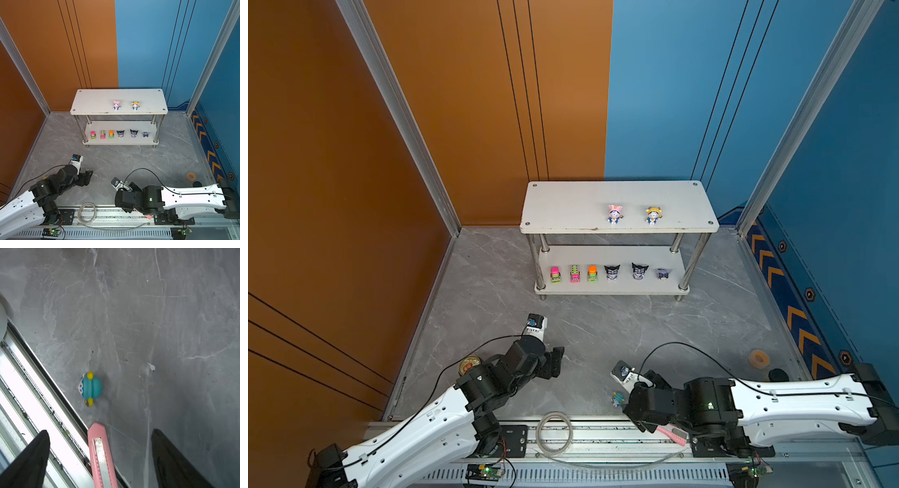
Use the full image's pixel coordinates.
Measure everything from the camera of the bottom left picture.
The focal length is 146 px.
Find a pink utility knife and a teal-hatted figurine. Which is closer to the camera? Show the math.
Pink utility knife: pixel (100, 455), depth ≈ 19.0 cm
Teal-hatted figurine: pixel (91, 388), depth ≈ 16.2 cm
Comparison: 16.2 < 19.0
Closer: teal-hatted figurine
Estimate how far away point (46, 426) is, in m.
0.197
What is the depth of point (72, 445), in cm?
19.6
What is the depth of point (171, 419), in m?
0.208
